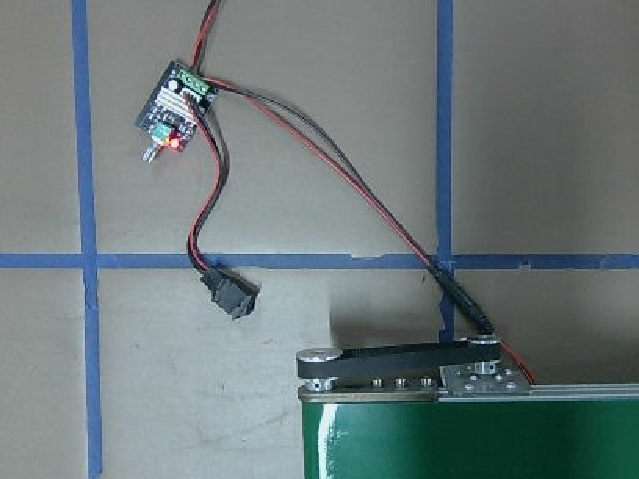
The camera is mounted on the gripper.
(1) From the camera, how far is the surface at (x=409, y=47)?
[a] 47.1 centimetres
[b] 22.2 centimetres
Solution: a
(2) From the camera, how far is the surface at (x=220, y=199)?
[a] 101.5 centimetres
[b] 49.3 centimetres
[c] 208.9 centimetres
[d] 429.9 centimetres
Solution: b
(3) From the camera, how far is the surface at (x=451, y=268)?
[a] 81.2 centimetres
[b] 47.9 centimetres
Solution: b
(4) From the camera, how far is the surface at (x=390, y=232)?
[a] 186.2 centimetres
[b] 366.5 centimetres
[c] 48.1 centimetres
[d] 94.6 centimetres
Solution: c
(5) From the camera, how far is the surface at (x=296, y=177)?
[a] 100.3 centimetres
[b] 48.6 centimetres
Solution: b
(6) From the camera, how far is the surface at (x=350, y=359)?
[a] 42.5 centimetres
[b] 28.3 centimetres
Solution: a
